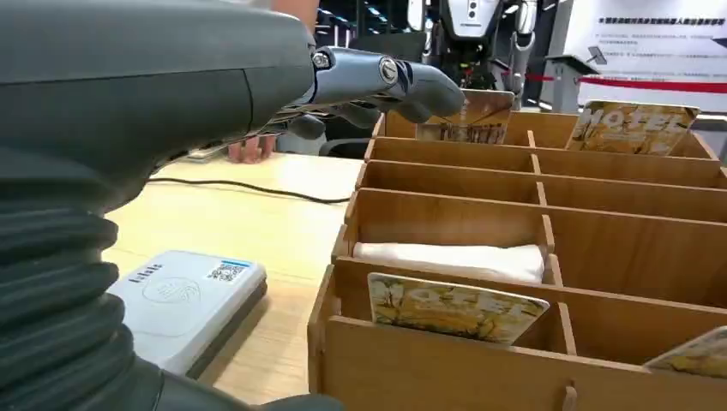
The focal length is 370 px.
Pixel [464, 55] and pixel [666, 137] differ in depth, and the closer of them is pixel [666, 137].
In this image, the depth of pixel [557, 198] is roughly 0.193m.
The camera sees pixel [456, 56] at a depth of 1.922m.
The direct distance between pixel [557, 198] and pixel [464, 55] works out to 1.929m.
Seen from the camera, pixel [612, 169] lies at a depth of 0.203m.
Seen from the camera, pixel [462, 57] lies at a depth of 1.913m.
The direct distance between pixel [666, 137] and pixel [612, 169] works out to 0.029m.
